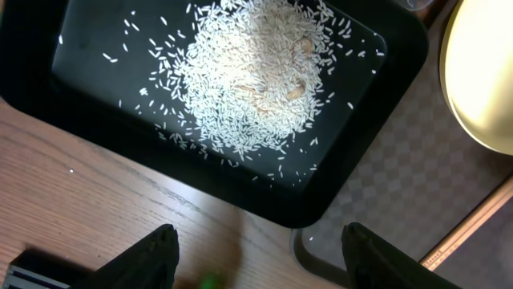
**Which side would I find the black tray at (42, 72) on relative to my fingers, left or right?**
left

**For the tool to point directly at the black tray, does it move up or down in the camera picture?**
up

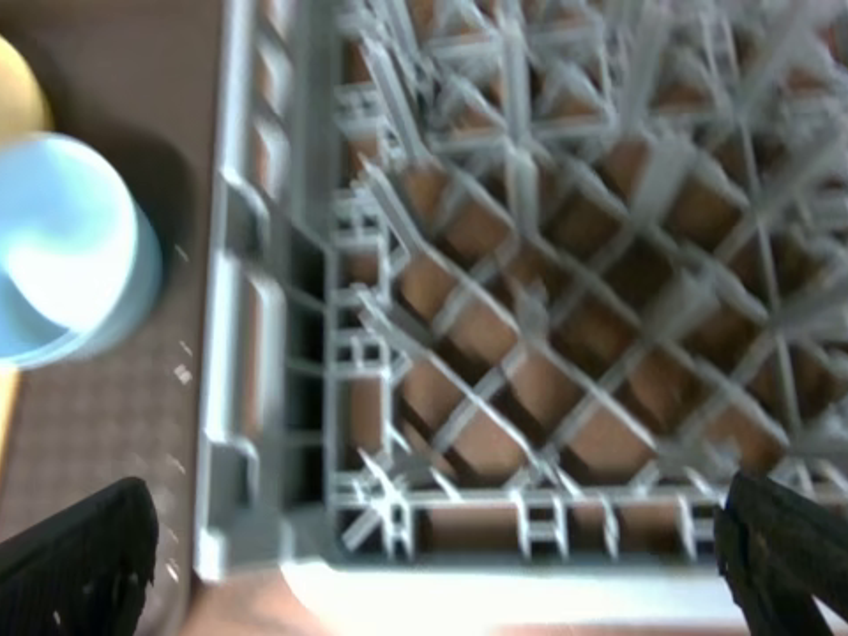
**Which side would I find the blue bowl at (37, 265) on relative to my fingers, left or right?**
left

